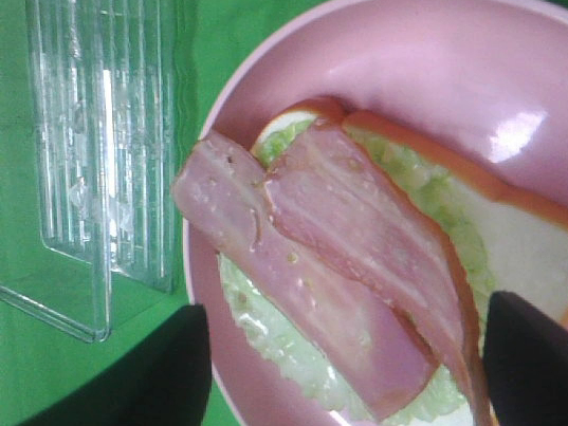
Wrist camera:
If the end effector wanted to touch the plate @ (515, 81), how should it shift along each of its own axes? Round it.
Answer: 6 centimetres to the right / 5 centimetres up / 7 centimetres forward
